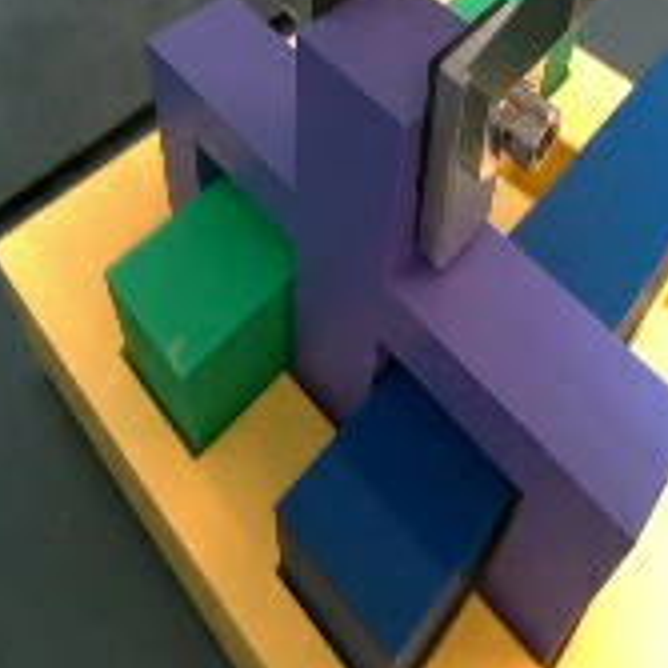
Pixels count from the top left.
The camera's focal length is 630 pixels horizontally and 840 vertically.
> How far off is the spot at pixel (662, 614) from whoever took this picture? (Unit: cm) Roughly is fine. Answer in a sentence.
The distance between the lens and the spot at pixel (662, 614) is 16 cm.
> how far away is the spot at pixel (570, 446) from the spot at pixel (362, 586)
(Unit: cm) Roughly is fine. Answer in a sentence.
The actual distance between the spot at pixel (362, 586) and the spot at pixel (570, 446) is close to 5 cm.
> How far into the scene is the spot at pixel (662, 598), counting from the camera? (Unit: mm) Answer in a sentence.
The camera sees the spot at pixel (662, 598) at a depth of 161 mm.
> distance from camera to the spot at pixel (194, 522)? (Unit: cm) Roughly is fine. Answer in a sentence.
The estimated depth of the spot at pixel (194, 522) from the camera is 17 cm.
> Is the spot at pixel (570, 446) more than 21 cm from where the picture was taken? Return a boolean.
False
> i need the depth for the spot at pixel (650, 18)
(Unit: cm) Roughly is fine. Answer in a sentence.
In camera coordinates, the spot at pixel (650, 18) has a depth of 39 cm.
